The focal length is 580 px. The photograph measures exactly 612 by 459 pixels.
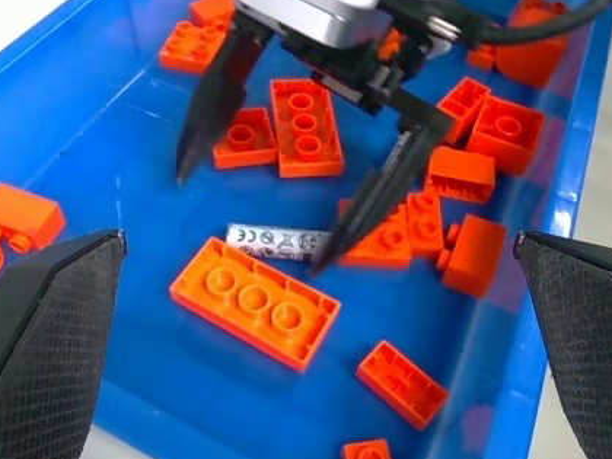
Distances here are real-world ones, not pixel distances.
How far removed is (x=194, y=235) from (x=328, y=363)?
0.08 meters

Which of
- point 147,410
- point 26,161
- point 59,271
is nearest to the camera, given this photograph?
point 59,271

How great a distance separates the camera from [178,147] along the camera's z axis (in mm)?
254

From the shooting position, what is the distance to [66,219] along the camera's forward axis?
24.5cm

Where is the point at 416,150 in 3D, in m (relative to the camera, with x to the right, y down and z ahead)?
(0.041, -0.030, 0.218)

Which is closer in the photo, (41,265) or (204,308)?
(41,265)

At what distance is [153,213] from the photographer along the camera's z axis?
25.2cm

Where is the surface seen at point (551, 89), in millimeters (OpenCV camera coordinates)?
(125, -72, 297)

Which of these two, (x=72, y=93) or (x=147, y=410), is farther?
(x=72, y=93)

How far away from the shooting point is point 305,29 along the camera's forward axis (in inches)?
6.76

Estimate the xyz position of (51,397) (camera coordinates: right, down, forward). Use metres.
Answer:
(-0.031, 0.021, 0.069)

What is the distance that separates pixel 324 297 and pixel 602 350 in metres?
0.14

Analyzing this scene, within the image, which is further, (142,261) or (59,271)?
(142,261)

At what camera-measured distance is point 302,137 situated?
269mm

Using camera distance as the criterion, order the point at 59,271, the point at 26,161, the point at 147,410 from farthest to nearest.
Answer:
the point at 26,161 > the point at 147,410 > the point at 59,271

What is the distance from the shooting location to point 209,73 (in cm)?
24.2

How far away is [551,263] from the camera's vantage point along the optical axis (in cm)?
9.5

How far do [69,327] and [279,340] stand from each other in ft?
0.46

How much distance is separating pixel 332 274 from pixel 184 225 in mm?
68

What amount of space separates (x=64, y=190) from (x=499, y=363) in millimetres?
193

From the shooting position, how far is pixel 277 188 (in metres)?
0.27

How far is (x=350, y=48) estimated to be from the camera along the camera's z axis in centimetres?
20.5

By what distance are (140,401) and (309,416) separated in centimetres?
7.5
